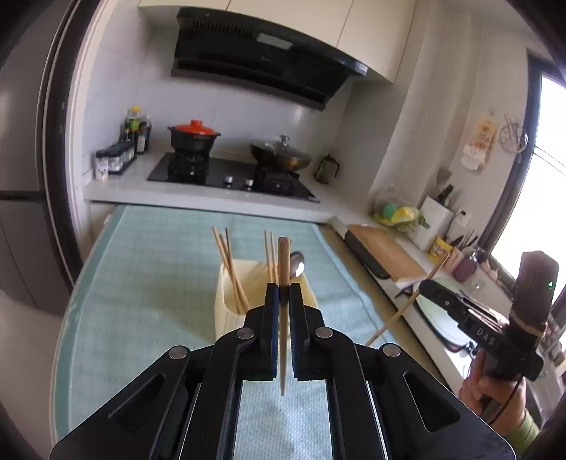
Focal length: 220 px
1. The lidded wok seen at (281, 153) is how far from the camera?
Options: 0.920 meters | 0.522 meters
0.920 meters
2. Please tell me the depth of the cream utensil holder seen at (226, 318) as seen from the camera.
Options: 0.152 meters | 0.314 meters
0.314 meters
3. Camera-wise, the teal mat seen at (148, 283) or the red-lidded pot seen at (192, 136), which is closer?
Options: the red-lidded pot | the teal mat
the teal mat
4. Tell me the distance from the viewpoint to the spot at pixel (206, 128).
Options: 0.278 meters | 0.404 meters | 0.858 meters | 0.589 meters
0.858 meters
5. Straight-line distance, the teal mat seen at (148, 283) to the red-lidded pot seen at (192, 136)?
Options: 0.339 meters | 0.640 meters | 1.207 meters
0.640 meters
